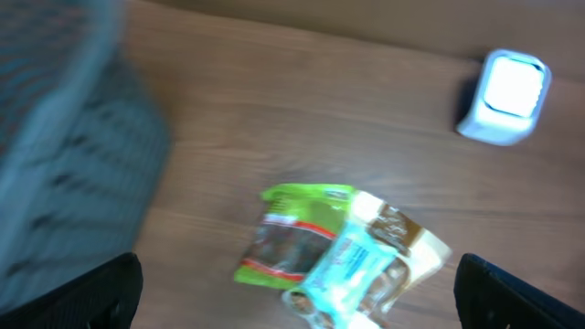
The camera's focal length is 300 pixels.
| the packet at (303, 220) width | 4 inches |
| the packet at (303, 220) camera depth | 17 inches |
